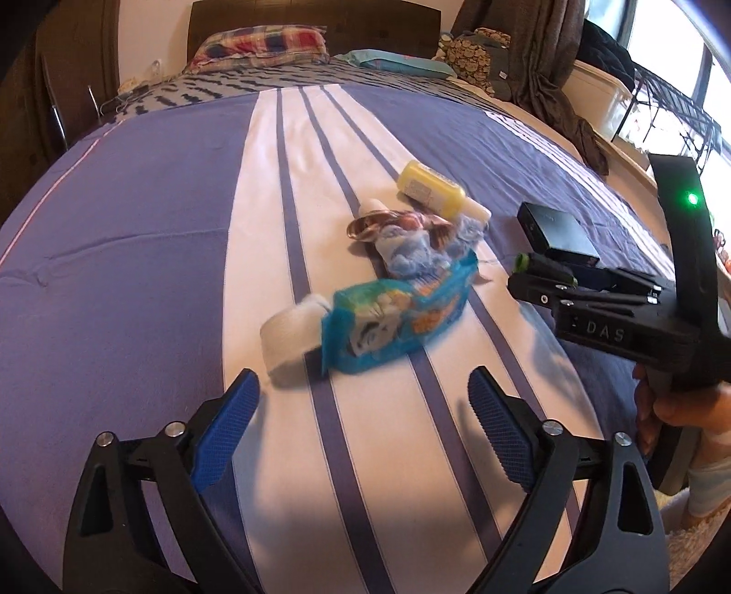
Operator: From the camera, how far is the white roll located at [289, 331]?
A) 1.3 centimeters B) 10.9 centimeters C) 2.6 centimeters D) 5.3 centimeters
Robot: B
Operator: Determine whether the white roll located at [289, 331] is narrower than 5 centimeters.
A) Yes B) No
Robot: A
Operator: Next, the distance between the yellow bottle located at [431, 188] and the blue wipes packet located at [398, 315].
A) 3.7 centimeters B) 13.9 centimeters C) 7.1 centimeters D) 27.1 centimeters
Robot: B
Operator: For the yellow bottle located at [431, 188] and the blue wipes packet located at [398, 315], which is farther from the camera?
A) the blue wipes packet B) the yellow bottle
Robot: B
